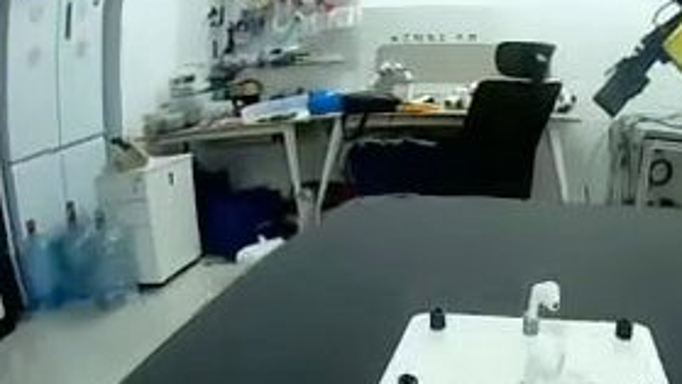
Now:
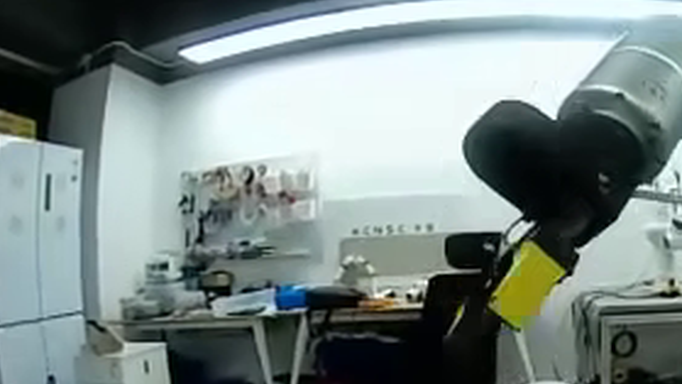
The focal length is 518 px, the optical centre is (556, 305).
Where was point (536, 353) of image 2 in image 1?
[570, 172]
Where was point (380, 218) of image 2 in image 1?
[420, 27]
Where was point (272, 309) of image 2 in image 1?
[305, 114]
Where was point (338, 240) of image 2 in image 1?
[376, 47]
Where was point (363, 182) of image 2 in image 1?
out of view
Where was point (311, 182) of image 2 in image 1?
out of view
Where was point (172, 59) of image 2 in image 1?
out of view
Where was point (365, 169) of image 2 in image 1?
out of view
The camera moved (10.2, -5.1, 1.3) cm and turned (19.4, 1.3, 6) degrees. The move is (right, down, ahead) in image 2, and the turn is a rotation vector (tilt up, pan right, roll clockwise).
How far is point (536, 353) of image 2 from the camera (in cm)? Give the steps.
In image 1: (570, 172)
Lens distortion: small
Without the rotation = (570, 172) rotated by (-19.4, -1.3, -6) degrees = (553, 350)
Disparity in x = 553 - 536 = 17 px
Pixels from centre = 553 - 556 = -3 px
Depth = (focal length * move right - pixels from centre * move ahead) / disparity = (518 * 10.2 - (-3) * 1.3) / 17 = (5283.6 - (-3.9)) / 17 = 5287.5 / 17 = 311.0 cm
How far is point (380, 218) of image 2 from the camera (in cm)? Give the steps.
In image 1: (420, 27)
Lens distortion: too large to triangulate
Depth ≈ 303.1 cm
